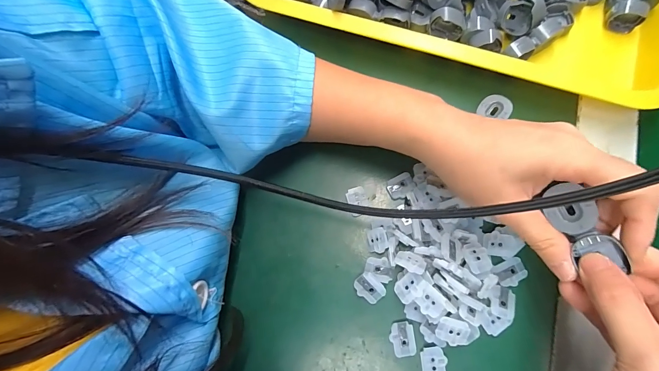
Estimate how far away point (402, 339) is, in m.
0.221
